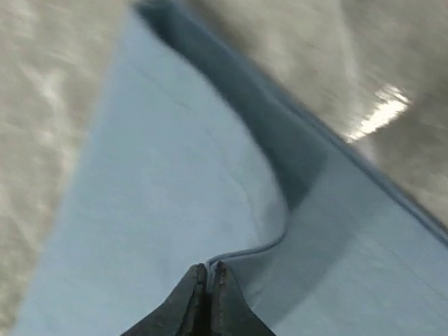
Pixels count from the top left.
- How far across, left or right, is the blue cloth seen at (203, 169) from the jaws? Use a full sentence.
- Taken left-right from the claw, the blue cloth seen at (203, 169) is located 6 millimetres left.
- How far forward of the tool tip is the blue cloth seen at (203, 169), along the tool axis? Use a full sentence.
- Only counting the approach direction, the blue cloth seen at (203, 169) is forward of the fingertip plane by 69 millimetres.
